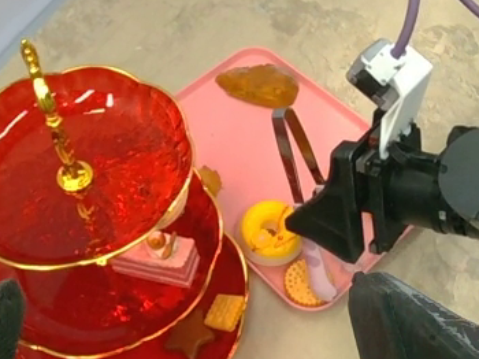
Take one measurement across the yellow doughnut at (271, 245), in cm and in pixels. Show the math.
True size ≈ 6.7 cm
Edges: (260, 202), (277, 265)
Size in pixels = √((277 − 260)² + (265 − 202)²) = 65 px
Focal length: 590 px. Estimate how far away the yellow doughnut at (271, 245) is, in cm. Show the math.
Depth = focal length × true size ÷ size in pixels = 590 × 6.7 ÷ 65 = 60.8 cm
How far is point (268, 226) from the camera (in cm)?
59.2
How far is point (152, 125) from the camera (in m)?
0.40
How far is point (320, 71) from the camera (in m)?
0.73
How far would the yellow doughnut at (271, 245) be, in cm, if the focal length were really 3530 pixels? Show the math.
Depth = focal length × true size ÷ size in pixels = 3530 × 6.7 ÷ 65 = 363.9 cm
